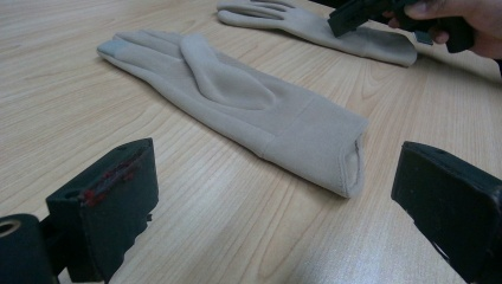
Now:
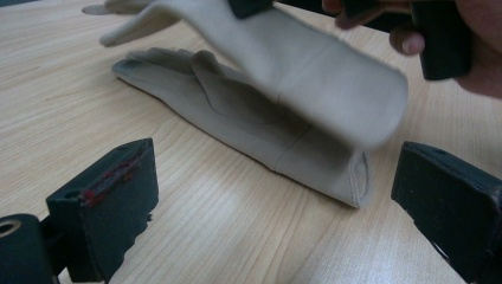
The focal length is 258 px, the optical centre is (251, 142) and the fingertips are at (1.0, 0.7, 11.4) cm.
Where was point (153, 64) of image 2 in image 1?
[141, 46]
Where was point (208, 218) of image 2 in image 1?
[191, 204]
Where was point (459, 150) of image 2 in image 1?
[454, 142]
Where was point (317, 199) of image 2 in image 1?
[306, 188]
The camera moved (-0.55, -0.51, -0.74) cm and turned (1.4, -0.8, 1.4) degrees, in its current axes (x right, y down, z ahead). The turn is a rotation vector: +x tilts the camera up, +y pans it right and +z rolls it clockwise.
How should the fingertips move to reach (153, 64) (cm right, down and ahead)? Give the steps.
Same point in image 1: (141, 46)
Lens distortion: small
With the camera's turn undone = (141, 46) rotated by (-1.4, 0.8, -1.4) degrees = (144, 56)
Shift in x = 144 - 153 = -9 px, too small to triangulate
Depth ≈ 25.1 cm
Right of the camera = (x - centre x) · depth / focal length = (153 - 251) · 25.1 / 258 = -9.5 cm
Down from the camera = (y - centre y) · depth / focal length = (64 - 142) · 25.1 / 258 = -7.6 cm
From the fingertips = (right, down, depth) - fingertips = (-9.5, -7.6, 25.1) - (1.0, 0.7, 11.4) = (-10.5, -8.3, 13.7) cm
Between the fingers? no
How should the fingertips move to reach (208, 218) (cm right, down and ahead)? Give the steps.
Same point in image 1: (191, 204)
Lens distortion: small
With the camera's turn undone = (191, 204) rotated by (-1.4, 0.8, -1.4) degrees = (196, 212)
Shift in x = 196 - 208 = -12 px
Pixels from centre = 196 - 251 = -55 px
Depth = (focal length · move right - pixels from centre · move ahead) / shift = (258 · (-0.55) - (-55) · (-0.74)) / (-12) = (-141.9 - 40.7) / (-12) = -182.6 / (-12) = 15.2 cm
Right of the camera = (x - centre x) · depth / focal length = (208 - 251) · 15.2 / 258 = -2.5 cm
Down from the camera = (y - centre y) · depth / focal length = (218 - 142) · 15.2 / 258 = 4.5 cm
From the fingertips = (right, down, depth) - fingertips = (-2.5, 4.5, 15.2) - (1.0, 0.7, 11.4) = (-3.5, 3.8, 3.8) cm
Between the fingers? no
